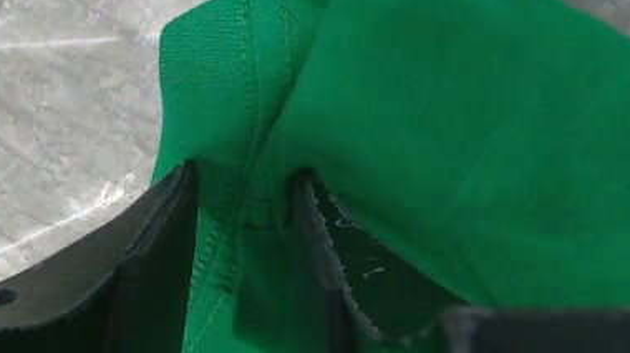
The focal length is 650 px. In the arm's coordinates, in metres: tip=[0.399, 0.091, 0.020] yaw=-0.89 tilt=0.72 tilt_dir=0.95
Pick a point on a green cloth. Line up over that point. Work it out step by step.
Green cloth: pixel (516, 146)
Spot straight below the gripper: (249, 176)
Offset right in the picture ≈ 0.059 m
Offset up in the picture ≈ 0.011 m
Picture right, in the arm's axes = (cos(yaw), sin(yaw)) = (cos(-0.89), sin(-0.89)) = (0.629, -0.777)
Picture up, in the arm's axes = (-sin(yaw), cos(yaw)) = (0.777, 0.629)
Move = offset right × picture right + offset up × picture up = 0.059 × (0.629, -0.777) + 0.011 × (0.777, 0.629) = (0.046, -0.039) m
Goal = tip + move = (0.399, 0.091) + (0.046, -0.039) = (0.445, 0.052) m
Distance to move = √(0.046² + (-0.039)²) = 0.060 m
Lined up before moving (within 0.02 m)? 0.060 ≥ 0.02, so no
